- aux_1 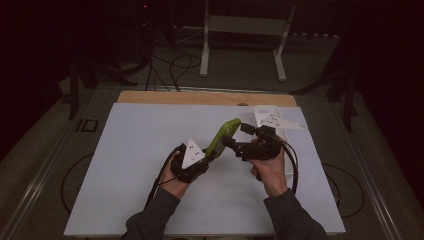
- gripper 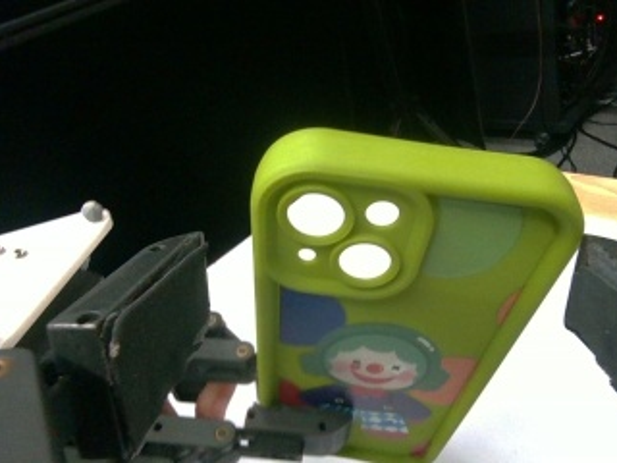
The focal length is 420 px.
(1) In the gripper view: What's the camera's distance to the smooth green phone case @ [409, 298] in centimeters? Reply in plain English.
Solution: From the lens, the smooth green phone case @ [409, 298] is about 11.1 centimetres away.
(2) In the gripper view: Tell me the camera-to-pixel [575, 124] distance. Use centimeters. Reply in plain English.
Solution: From where the picture was taken, pixel [575, 124] is about 156.4 centimetres away.
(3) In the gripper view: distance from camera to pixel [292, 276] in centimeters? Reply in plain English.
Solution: The distance from the camera to pixel [292, 276] is 11.3 centimetres.
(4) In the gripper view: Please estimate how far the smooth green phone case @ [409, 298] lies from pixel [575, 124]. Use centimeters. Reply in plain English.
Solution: Between the smooth green phone case @ [409, 298] and pixel [575, 124], the distance is 183.4 centimetres.
